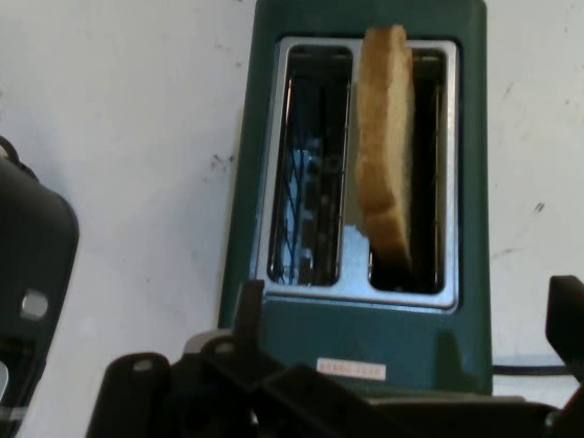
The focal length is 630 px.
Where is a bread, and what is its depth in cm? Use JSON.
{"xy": [386, 97], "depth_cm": 26.8}
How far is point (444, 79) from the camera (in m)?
0.330
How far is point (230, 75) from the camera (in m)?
0.518
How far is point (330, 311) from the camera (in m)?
0.291
